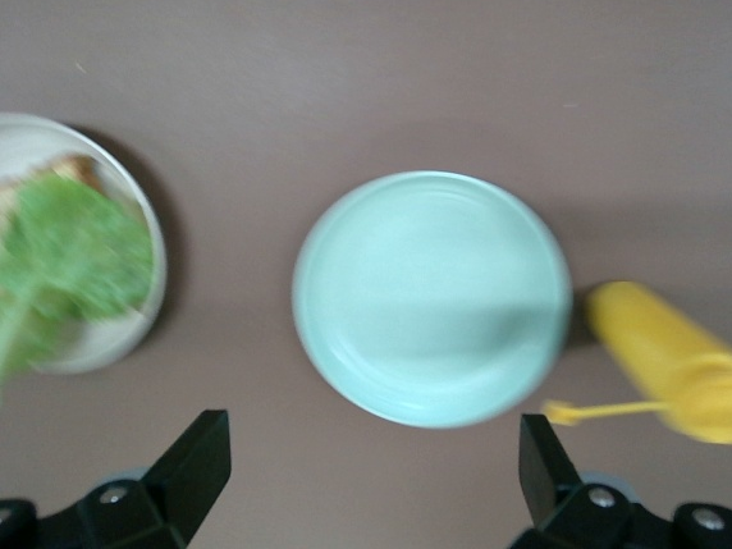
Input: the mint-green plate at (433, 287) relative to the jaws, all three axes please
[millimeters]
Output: 29 millimetres right, 0 millimetres up, 224 millimetres forward
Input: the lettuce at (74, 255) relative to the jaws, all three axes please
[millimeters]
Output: 235 millimetres left, 29 millimetres up, 203 millimetres forward
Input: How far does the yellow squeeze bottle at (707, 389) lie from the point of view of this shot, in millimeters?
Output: 242 millimetres
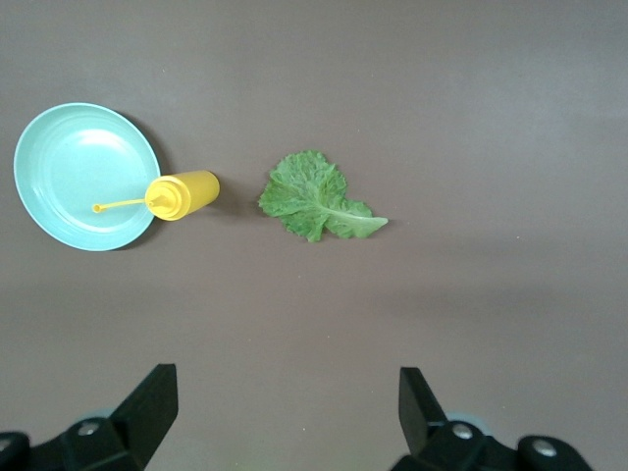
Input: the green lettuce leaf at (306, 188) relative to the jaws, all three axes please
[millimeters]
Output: 1 millimetre right, 84 millimetres up, 369 millimetres forward
